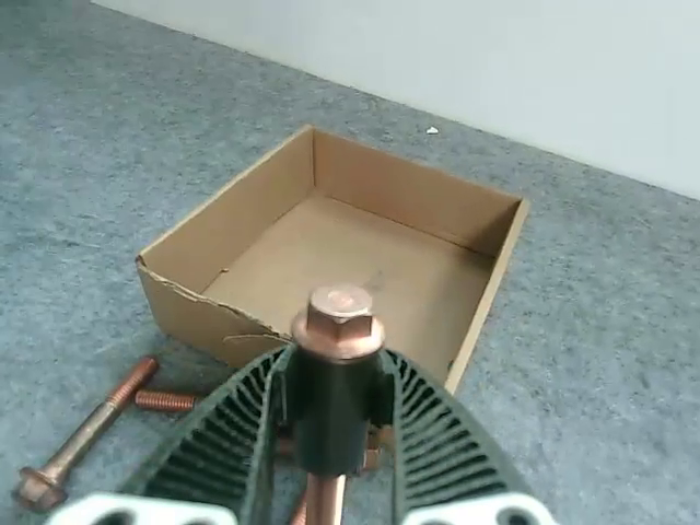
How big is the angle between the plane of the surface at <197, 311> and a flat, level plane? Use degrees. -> Roughly 87°
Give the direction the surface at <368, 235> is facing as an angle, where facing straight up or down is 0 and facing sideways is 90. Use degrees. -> Roughly 0°
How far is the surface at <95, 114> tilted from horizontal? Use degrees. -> Roughly 0°
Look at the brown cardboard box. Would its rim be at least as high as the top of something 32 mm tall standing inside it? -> Yes
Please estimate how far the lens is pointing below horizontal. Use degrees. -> Roughly 44°
